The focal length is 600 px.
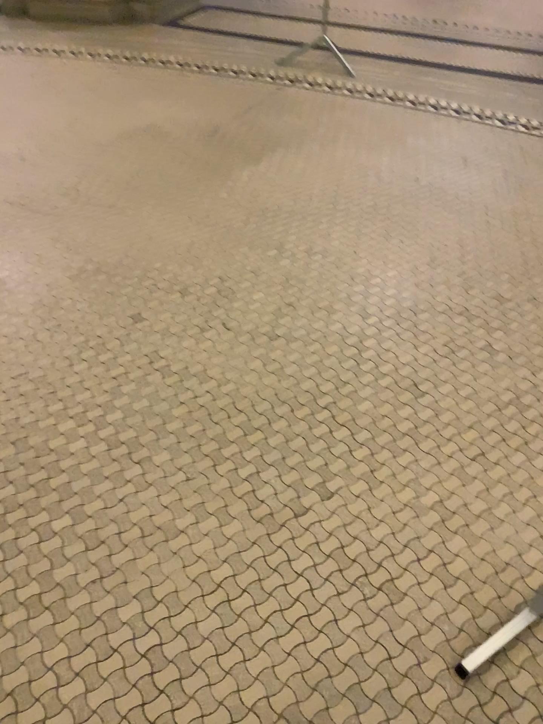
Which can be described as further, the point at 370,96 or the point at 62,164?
the point at 370,96

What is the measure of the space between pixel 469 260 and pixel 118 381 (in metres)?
1.36

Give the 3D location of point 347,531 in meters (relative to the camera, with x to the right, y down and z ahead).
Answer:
(0.18, 0.41, 1.38)

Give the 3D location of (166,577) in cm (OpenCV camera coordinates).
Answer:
(-22, 48, 129)

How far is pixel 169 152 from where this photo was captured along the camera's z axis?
9.46ft

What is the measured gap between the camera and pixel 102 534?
1.37 metres

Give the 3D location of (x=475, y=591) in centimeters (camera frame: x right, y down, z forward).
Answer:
(44, 51, 128)

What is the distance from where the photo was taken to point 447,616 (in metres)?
1.24

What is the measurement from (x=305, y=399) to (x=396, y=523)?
1.46 ft

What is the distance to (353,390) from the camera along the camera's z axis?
5.66 feet

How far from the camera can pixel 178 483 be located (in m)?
1.48

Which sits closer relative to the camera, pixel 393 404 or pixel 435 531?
pixel 435 531

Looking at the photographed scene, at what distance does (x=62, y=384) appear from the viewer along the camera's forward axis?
67.8 inches

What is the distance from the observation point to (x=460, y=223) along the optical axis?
8.00 feet

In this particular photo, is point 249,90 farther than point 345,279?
Yes

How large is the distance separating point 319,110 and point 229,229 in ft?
4.49

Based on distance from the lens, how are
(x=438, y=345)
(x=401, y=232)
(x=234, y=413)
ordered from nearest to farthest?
(x=234, y=413) → (x=438, y=345) → (x=401, y=232)

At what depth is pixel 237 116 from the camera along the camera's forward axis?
10.7 feet

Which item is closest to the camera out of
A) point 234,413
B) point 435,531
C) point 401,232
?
point 435,531

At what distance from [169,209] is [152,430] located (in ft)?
3.90

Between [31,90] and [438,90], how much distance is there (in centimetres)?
239

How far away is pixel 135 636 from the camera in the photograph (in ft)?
3.94

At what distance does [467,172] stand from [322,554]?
82.5 inches
